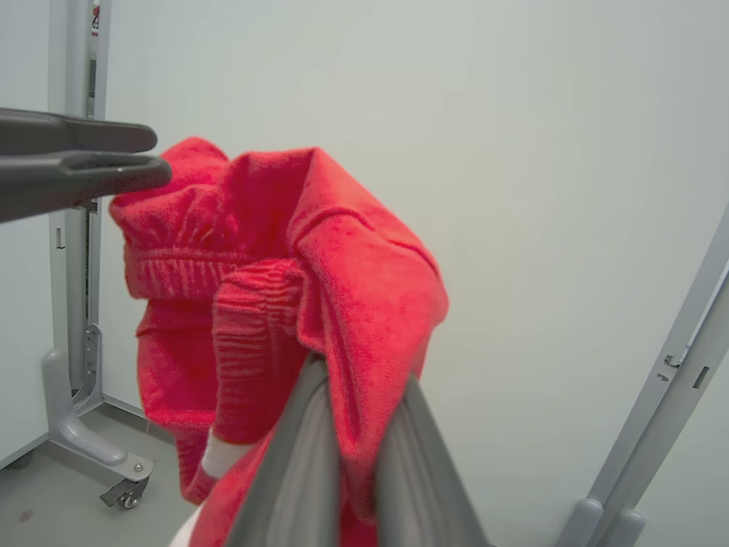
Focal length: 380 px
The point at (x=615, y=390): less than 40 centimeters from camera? No.
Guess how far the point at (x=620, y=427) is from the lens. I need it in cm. Looks like 58.6 centimeters.
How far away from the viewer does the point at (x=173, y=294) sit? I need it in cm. Looks like 14.3 centimeters.
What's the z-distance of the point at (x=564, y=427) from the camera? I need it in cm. It's 60.2 centimeters away.
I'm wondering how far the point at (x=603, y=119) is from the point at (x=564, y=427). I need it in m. Close to 0.451 meters.
